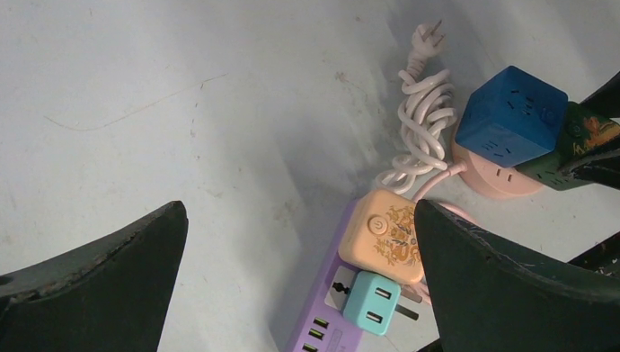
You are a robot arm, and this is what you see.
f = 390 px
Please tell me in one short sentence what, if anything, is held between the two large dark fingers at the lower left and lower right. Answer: Nothing is held between those two fingers.
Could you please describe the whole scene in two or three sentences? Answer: The photo looks down on a pale, slightly marked surface with dark gripper fingers at the lower left and lower right. On the right side are a purple power strip with an orange block and a teal block on it, a bundled whitish cord with a plug, and a pink rounded object. A blue cube is near the right edge, next to some dark parts that look like another gripper.
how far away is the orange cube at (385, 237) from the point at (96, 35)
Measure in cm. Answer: 31.9 cm
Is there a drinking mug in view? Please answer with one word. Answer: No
